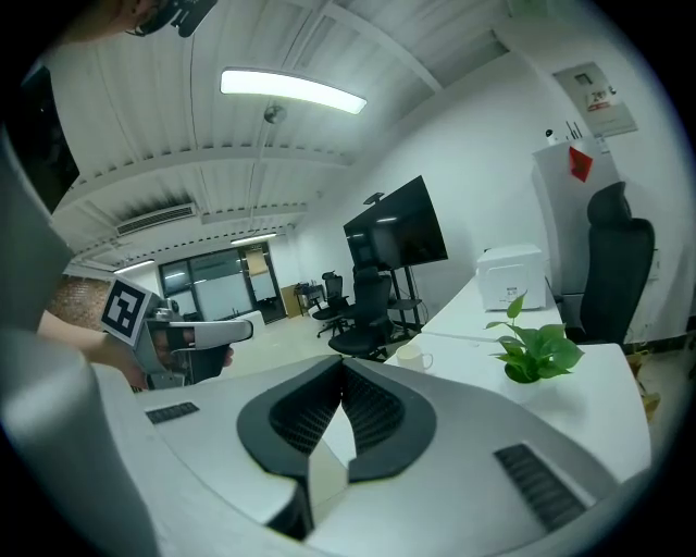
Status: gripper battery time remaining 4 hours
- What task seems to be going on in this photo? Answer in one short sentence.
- Someone seems to be using hand-held grippers at a white table in an office.
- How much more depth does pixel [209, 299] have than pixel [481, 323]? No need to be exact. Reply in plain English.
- Roughly 11 ft farther from the camera.
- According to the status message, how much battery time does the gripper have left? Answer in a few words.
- 4 hours
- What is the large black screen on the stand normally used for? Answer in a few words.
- Showing videos or presentations
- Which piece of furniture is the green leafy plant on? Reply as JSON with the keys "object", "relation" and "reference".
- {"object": "green leafy plant", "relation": "on", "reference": "white table"}
